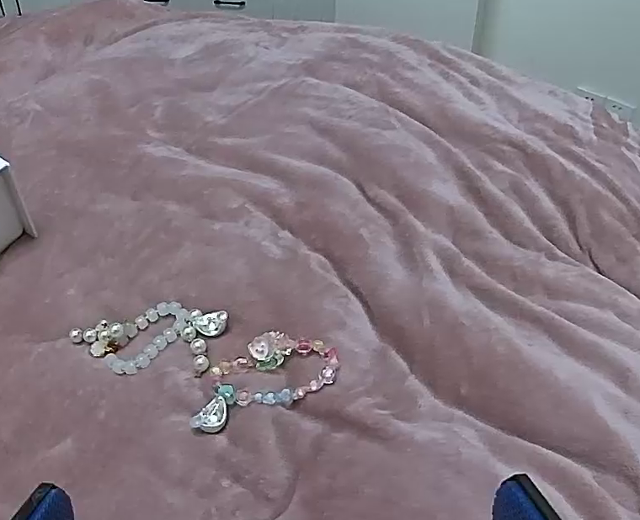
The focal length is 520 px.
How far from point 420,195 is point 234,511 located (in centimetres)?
32.1

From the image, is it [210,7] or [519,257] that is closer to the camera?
[519,257]

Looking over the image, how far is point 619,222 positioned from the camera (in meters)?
0.430

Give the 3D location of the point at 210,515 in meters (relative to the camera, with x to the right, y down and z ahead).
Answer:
(-0.063, 0.149, 0.272)

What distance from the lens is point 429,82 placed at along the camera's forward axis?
2.082 feet

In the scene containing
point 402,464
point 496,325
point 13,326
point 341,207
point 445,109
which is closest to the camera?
point 402,464

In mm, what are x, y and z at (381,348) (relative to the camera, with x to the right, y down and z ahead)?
(44, 62, 362)

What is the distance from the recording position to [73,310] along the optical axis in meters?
0.394

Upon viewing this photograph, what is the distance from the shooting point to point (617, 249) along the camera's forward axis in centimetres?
41.8

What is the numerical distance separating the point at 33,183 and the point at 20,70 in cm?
34.1

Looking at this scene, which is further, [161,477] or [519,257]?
[519,257]

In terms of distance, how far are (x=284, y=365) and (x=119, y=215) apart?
9.45 inches

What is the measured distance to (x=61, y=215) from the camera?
0.480 meters

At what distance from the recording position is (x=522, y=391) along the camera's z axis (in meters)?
0.309

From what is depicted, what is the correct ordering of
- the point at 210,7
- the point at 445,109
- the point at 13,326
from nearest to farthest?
the point at 13,326 < the point at 445,109 < the point at 210,7

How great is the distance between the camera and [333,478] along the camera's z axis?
0.910 feet

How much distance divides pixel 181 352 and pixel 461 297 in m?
0.213

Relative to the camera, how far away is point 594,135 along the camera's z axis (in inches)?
21.35

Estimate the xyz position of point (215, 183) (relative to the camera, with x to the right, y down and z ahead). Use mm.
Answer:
(-103, -77, 505)

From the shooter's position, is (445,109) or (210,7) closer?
(445,109)

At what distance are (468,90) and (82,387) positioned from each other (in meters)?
0.565

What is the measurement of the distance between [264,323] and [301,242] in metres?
0.100

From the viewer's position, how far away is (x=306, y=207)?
1.553 feet
